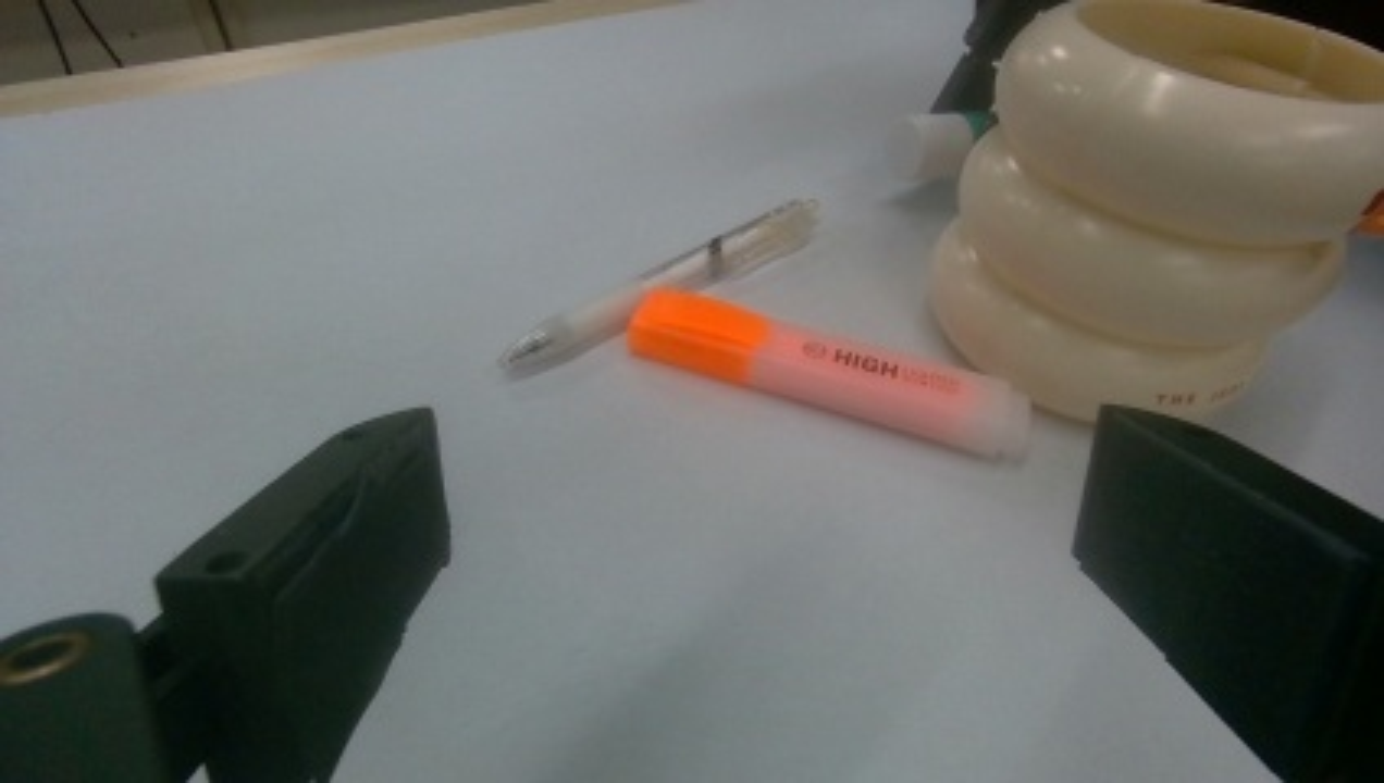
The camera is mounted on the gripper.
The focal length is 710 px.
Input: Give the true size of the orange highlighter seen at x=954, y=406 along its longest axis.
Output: 12.0cm
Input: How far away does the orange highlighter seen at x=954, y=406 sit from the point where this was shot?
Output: 20.1cm
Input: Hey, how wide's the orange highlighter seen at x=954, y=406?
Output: 2.1cm
